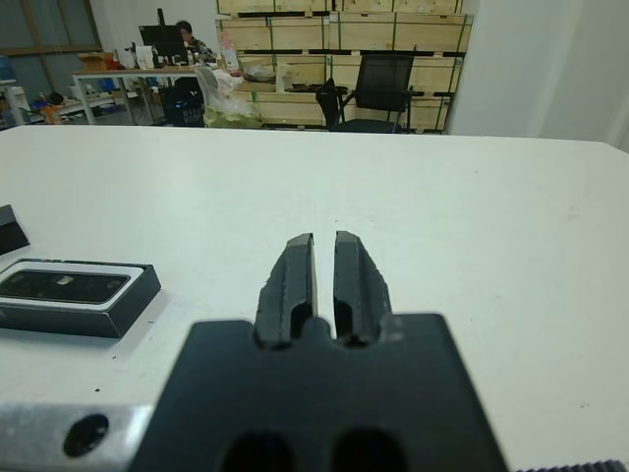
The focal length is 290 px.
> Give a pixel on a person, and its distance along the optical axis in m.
184,31, 3.7 m
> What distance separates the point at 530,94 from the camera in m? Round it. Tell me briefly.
Close to 2.4 m.
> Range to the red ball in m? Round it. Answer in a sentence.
No red ball in view, so I can't say.
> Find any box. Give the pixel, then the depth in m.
76,295, 0.2 m
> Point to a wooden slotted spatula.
I don't see any wooden slotted spatula in this image.
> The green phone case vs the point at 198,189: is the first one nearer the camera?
I don't see a green phone case.
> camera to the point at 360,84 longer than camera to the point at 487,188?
yes
